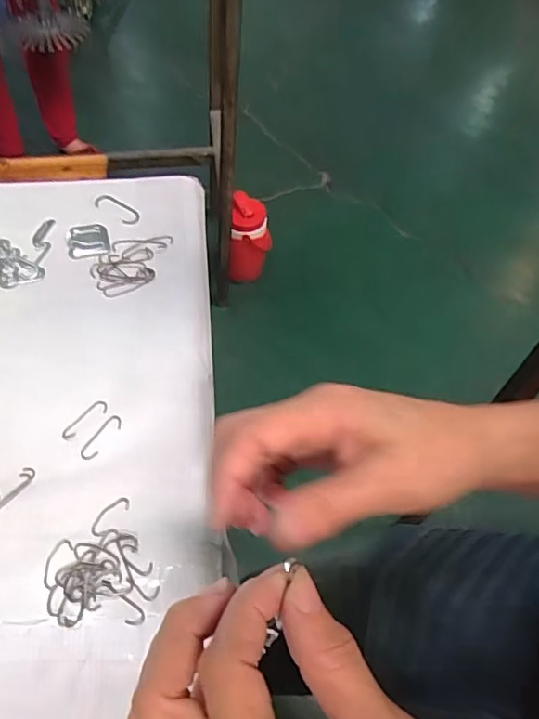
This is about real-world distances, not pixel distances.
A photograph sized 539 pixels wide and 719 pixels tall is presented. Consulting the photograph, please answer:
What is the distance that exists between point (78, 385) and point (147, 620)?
7.35 inches

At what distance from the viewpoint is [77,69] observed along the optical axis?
1694 mm

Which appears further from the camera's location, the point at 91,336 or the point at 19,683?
the point at 91,336

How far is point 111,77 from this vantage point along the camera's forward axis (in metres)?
1.81

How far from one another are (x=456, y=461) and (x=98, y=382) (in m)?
0.28

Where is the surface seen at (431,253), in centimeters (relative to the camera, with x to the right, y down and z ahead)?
(57.0, -36.0, 215.4)

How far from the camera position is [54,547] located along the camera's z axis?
331mm

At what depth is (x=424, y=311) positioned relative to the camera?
80.38 inches

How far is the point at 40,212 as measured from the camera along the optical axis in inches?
20.13

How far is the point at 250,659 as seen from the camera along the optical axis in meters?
0.15

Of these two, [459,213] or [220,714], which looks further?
[459,213]

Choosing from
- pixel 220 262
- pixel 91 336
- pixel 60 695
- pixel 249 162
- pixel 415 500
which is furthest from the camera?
pixel 249 162

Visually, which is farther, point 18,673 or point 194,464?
point 194,464

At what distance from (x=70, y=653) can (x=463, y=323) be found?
1.96 metres

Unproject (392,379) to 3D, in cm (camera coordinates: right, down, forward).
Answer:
(42.2, 8.7, 199.9)

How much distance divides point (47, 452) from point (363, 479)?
9.77 inches

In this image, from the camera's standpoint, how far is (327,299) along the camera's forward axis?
6.071 feet

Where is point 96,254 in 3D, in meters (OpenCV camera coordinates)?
(-0.156, -0.091, 0.493)

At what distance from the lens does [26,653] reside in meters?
0.29

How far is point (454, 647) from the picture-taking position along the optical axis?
0.35m

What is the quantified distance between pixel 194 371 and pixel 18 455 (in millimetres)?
149

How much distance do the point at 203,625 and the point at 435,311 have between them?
1986 millimetres

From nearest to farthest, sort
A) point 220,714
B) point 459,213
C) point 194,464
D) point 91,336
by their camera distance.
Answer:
point 220,714, point 194,464, point 91,336, point 459,213
